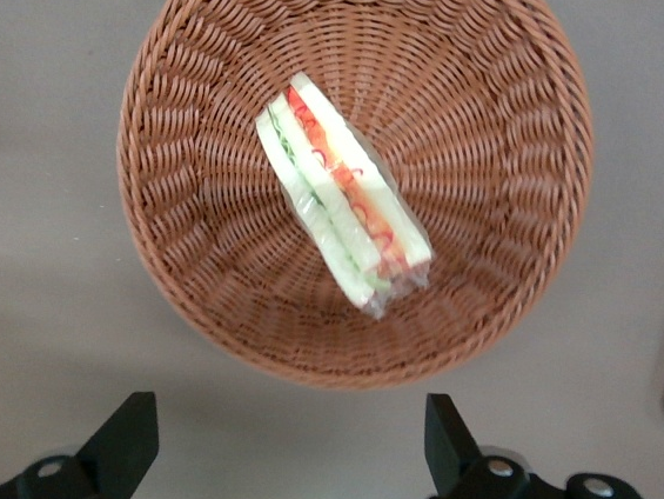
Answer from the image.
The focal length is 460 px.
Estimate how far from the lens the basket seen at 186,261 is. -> 32.2cm.
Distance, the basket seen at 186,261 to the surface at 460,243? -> 19.8cm.
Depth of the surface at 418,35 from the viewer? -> 29.5cm.
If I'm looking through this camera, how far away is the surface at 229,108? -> 31.3cm.
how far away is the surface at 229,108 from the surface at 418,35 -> 13.4cm.
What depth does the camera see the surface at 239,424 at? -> 40.4cm.
